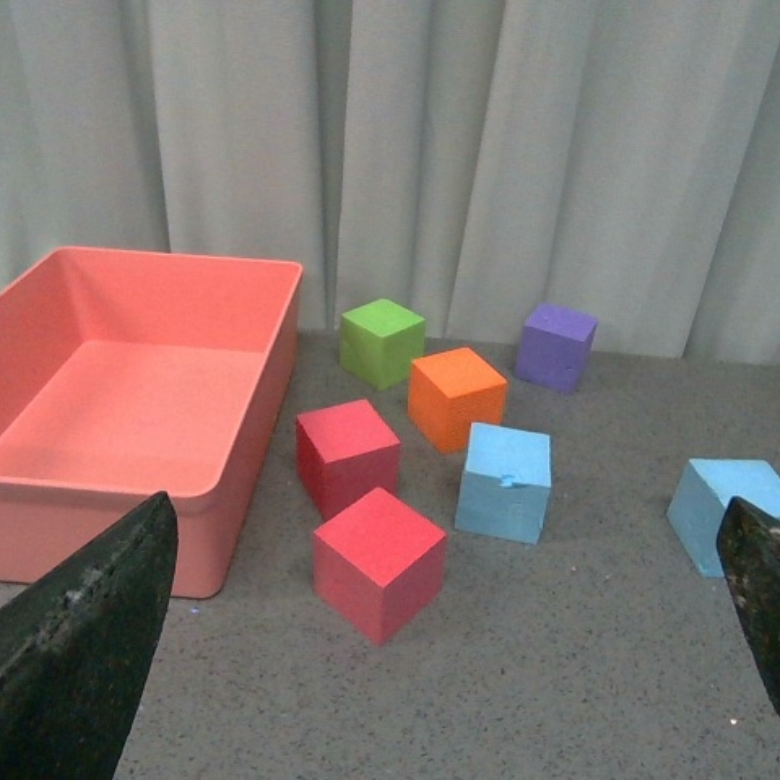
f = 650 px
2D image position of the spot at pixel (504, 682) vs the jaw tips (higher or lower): Lower.
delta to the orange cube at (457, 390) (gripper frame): 5cm right / 19cm down / 38cm forward.
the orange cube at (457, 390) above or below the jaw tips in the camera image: Above.
